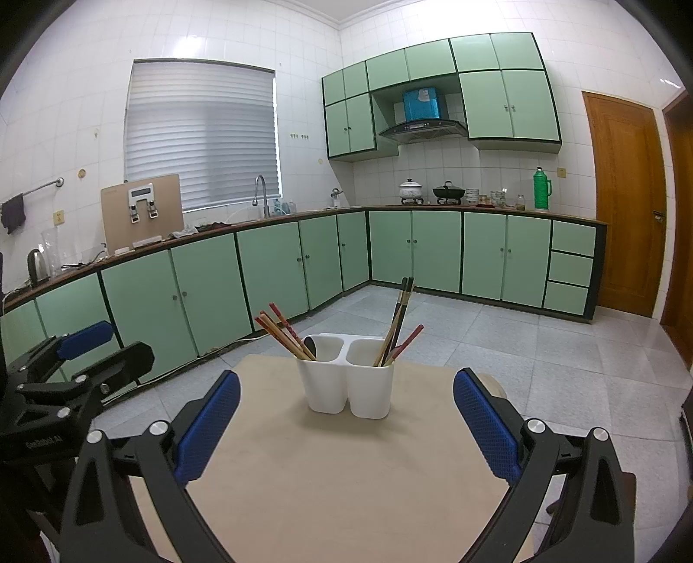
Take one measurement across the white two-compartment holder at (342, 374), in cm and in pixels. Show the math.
Real size ≈ 14.0 cm
Edge pixels: (298, 370), (392, 380)
Size in pixels = √((392 − 298)² + (380 − 370)²) = 95 px
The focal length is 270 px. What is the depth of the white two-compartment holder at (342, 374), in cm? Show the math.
Distance = focal length × real size / size in pixels = 270 × 14.0 / 95 = 39.8 cm
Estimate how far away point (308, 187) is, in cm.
255.1
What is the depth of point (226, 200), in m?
1.924
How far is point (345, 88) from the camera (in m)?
2.202
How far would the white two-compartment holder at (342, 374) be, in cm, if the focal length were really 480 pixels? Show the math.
Distance = focal length × real size / size in pixels = 480 × 14.0 / 95 = 70.7 cm
